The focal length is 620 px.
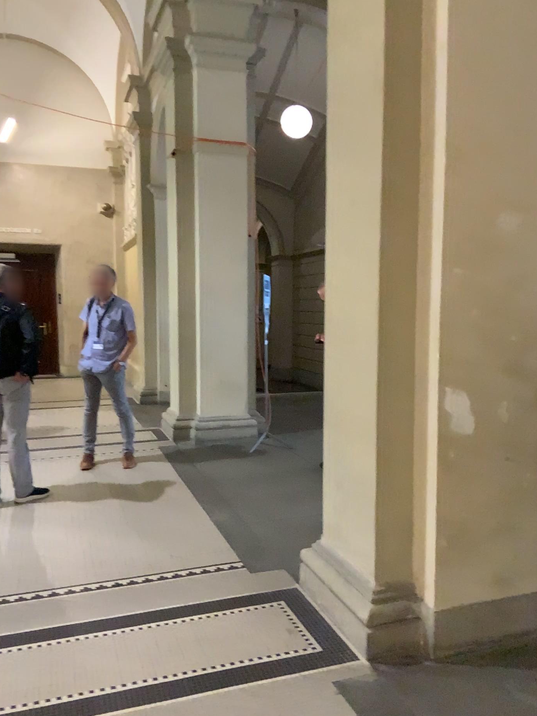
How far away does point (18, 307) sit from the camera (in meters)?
4.64

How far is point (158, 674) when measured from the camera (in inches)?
98.1

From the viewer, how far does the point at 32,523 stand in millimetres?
4169

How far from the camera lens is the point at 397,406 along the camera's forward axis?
2689 mm

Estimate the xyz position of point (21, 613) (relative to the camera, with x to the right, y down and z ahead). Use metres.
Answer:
(-1.18, 1.22, 2.98)

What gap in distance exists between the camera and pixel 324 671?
2.52 m

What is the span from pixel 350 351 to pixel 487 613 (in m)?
1.30

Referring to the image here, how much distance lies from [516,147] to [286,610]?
2.35 m

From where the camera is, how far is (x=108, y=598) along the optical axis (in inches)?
124

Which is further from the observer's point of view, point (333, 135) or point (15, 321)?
point (15, 321)

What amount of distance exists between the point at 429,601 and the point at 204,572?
1335mm

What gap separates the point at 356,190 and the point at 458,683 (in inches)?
82.1

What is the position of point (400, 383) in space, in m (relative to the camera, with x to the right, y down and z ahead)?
(0.57, 0.11, 2.67)

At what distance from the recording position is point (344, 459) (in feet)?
9.56

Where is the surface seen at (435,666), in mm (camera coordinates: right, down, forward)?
(695, 1284, 2589)

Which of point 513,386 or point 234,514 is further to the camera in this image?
point 234,514

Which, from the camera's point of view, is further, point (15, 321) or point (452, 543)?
point (15, 321)

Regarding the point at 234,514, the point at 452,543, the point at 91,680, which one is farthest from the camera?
the point at 234,514

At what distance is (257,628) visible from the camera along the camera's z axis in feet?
9.38

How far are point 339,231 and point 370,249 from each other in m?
0.18

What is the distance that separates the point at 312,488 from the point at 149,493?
1.28m

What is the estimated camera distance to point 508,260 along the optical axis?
2.59 m

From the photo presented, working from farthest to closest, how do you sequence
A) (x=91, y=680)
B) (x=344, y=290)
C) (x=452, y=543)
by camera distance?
(x=344, y=290)
(x=452, y=543)
(x=91, y=680)
